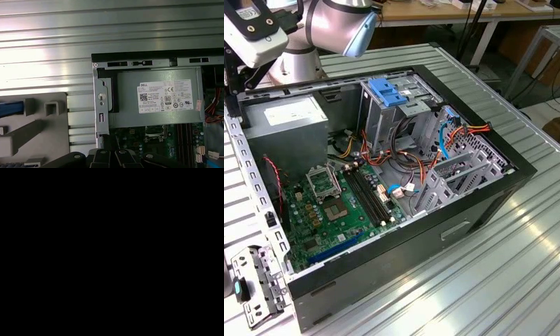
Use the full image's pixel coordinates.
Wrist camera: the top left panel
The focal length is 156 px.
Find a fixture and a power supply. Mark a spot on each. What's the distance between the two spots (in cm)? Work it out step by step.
Fixture: at (52, 143), depth ≈ 36.3 cm
Power supply: at (158, 96), depth ≈ 21.7 cm
Offset in the image plane ≈ 22.9 cm
Depth offset = 36.3 − 21.7 = 14.6 cm
Total distance = √(offset in the image plane² + depth offset²) = √(22.9² + 14.6²) = 27.2 cm
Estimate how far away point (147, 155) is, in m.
0.107
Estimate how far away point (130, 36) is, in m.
0.382
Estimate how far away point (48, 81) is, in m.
0.374
